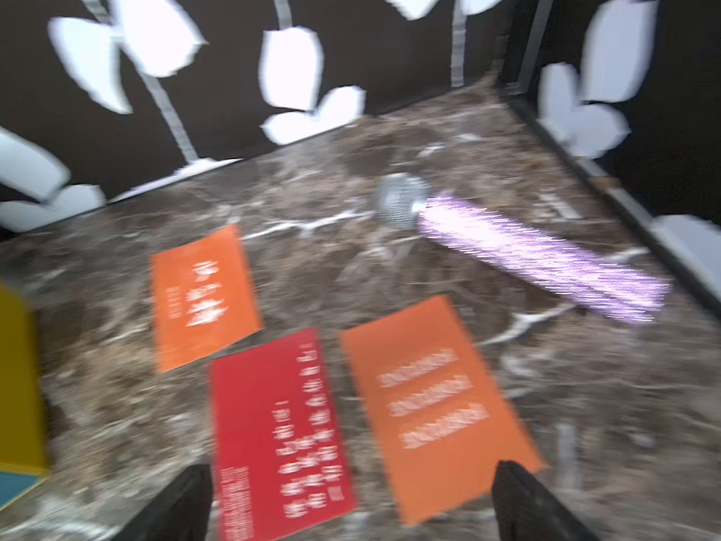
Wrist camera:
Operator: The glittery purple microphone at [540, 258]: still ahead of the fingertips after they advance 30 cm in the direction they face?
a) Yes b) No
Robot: b) No
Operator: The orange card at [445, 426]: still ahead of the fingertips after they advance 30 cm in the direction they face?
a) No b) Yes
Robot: a) No
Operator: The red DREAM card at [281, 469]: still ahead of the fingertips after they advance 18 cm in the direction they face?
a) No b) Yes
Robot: a) No
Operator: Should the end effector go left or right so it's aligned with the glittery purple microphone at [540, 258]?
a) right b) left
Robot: a) right
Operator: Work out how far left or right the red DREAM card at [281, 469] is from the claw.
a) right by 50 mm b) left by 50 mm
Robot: b) left by 50 mm
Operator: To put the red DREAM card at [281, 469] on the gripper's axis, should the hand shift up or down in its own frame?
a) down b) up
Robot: a) down
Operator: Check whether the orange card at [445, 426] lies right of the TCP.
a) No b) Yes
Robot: b) Yes
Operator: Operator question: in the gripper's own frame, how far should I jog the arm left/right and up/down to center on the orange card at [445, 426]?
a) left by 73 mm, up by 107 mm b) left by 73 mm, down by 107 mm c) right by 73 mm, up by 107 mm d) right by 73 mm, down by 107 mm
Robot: d) right by 73 mm, down by 107 mm
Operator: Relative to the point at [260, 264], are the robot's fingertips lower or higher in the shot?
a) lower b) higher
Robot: a) lower
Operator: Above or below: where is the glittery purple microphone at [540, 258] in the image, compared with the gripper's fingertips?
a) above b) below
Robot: a) above
